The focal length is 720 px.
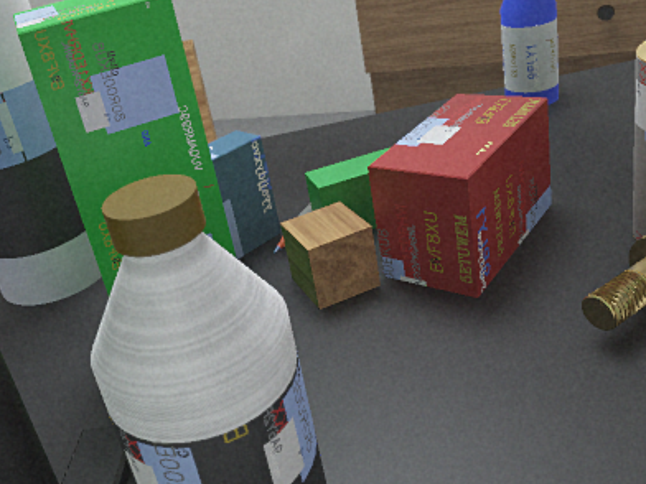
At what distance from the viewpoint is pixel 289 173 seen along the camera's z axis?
634 millimetres

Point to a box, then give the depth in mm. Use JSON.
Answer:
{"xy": [462, 191], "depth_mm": 402}

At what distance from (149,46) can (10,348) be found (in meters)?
0.247

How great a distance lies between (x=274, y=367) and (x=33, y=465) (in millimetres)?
109

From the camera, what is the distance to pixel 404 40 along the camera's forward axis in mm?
1413

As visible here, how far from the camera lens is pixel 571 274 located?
1.453 ft

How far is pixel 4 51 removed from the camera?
43.0 cm

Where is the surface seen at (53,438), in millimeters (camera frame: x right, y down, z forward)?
(-145, 106, 384)

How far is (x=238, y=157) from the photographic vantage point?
49.3 cm

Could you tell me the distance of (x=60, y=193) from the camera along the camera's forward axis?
48.3 cm

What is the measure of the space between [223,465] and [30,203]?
0.309m

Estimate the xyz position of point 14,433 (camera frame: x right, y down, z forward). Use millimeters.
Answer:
(-112, 69, 256)

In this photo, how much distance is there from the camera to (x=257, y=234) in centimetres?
52.5

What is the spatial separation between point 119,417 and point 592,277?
30.5 centimetres

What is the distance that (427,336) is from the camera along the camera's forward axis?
0.412 metres
